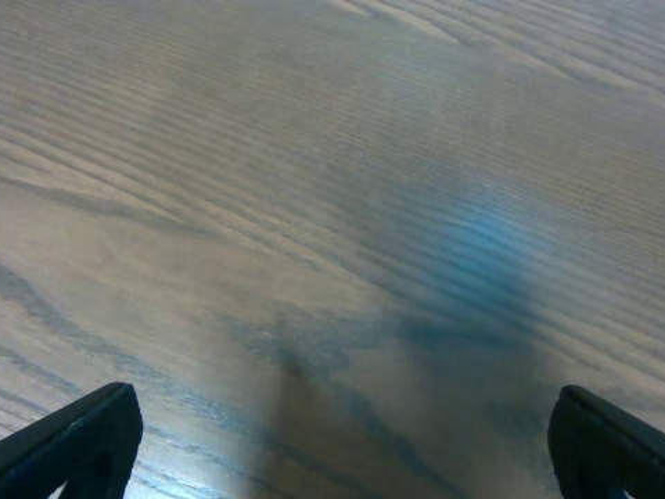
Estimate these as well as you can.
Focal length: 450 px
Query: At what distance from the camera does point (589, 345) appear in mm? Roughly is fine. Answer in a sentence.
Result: The depth is 204 mm.
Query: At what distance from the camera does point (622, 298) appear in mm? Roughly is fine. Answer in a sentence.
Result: The depth is 214 mm.
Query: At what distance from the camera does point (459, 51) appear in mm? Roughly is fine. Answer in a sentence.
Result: The depth is 282 mm.
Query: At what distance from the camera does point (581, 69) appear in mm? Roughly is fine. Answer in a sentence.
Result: The depth is 282 mm.
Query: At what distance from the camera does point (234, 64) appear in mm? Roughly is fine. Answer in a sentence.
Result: The depth is 267 mm.
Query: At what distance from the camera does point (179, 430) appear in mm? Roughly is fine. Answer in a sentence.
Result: The depth is 180 mm.
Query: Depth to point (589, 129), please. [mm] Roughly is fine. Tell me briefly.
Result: Approximately 260 mm.
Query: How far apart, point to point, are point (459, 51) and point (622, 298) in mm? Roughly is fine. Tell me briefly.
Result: ~175 mm
